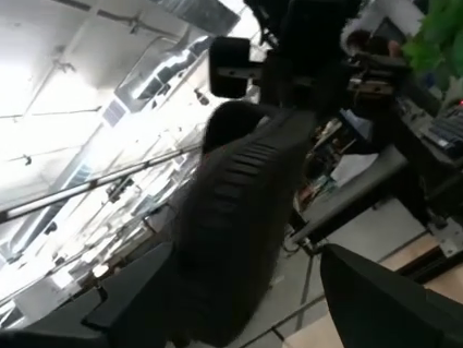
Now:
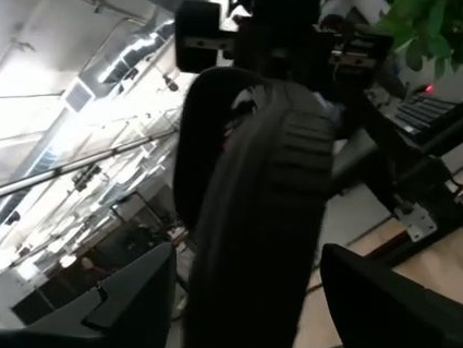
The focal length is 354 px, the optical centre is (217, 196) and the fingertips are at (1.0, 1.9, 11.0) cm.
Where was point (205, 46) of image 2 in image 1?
[236, 75]
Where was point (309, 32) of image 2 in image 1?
[329, 63]
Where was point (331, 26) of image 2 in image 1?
[359, 45]
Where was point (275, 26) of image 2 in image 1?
[296, 60]
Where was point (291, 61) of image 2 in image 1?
[313, 89]
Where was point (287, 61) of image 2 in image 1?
[309, 89]
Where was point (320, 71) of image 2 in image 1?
[342, 97]
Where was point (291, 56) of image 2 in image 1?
[313, 84]
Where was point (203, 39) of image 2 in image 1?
[234, 69]
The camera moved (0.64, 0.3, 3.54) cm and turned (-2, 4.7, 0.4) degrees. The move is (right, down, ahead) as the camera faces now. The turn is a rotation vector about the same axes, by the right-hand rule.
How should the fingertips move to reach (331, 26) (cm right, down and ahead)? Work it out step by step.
In image 1: (359, 45)
Lens distortion: small
Without the rotation = (359, 45) rotated by (2, -4.7, -0.4) degrees = (327, 34)
Parallax in y = 34 - 26 = 8 px, too small to triangulate
Estimated depth ≈ 30.2 cm
Right of the camera = (x - centre x) * depth / focal length = (331 - 217) * 30.2 / 354 = 9.7 cm
Down from the camera = (y - centre y) * depth / focal length = (26 - 196) * 30.2 / 354 = -14.5 cm
From the fingertips = (right, down, depth) - fingertips = (9.7, -14.5, 30.2) - (1.0, 1.9, 11.0) = (8.7, -16.4, 19.2) cm
Between the fingers? no
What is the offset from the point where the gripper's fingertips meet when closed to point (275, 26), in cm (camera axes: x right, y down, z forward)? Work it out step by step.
In image 1: (296, 60)
Lens distortion: small
Without the rotation = (296, 60) rotated by (2, -4.7, -0.4) degrees = (266, 47)
Parallax in y = 47 - 26 = 21 px
Pixels from centre = 47 - 196 = -149 px
Depth = (focal length * move down - pixels from centre * move ahead) / parallax = (354 * 0.3 - (-149) * 3.54) / 21 = (106.2 - (-527.46)) / 21 = 633.66 / 21 = 30.2 cm
Right of the camera = (x - centre x) * depth / focal length = (275 - 217) * 30.2 / 354 = 4.9 cm
Down from the camera = (y - centre y) * depth / focal length = (26 - 196) * 30.2 / 354 = -14.5 cm
From the fingertips = (right, down, depth) - fingertips = (4.9, -14.5, 30.2) - (1.0, 1.9, 11.0) = (3.9, -16.4, 19.2) cm
Between the fingers? no
